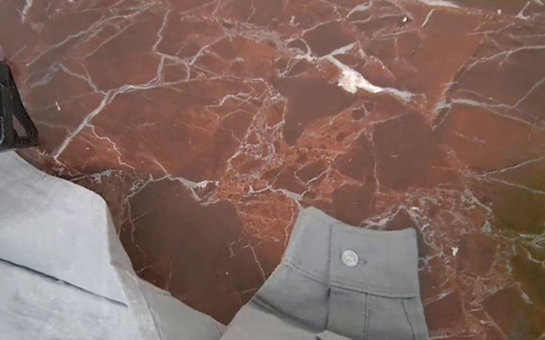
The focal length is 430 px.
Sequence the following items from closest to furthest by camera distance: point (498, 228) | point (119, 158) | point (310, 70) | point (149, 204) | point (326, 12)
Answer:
point (498, 228) → point (149, 204) → point (119, 158) → point (310, 70) → point (326, 12)

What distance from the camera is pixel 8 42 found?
0.479 m

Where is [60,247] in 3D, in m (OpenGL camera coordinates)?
(-0.167, -0.058, -0.325)

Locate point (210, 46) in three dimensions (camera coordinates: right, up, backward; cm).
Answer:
(-6.2, 11.0, -44.2)

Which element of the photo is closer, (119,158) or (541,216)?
(541,216)

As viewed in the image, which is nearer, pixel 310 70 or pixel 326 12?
pixel 310 70

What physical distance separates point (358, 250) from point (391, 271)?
2.7 centimetres

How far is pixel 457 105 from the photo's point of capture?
376 millimetres

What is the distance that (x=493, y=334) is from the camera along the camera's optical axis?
28.0 centimetres

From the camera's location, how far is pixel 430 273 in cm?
30.6

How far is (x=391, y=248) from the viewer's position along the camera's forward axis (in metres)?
0.313

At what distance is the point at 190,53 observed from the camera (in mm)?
441

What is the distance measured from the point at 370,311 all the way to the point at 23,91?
0.391 m

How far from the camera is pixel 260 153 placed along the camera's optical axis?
0.372m

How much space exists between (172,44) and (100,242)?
21.5cm

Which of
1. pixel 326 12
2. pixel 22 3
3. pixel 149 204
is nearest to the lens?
pixel 149 204

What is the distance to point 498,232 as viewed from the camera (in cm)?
31.7

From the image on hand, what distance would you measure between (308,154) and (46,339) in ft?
0.806

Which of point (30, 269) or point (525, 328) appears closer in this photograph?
point (525, 328)

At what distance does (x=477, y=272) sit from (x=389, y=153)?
0.109 m

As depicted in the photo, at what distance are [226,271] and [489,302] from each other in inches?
7.32

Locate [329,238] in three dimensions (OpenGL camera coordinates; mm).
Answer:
(41, -49, -316)

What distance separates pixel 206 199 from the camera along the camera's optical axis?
13.98 inches
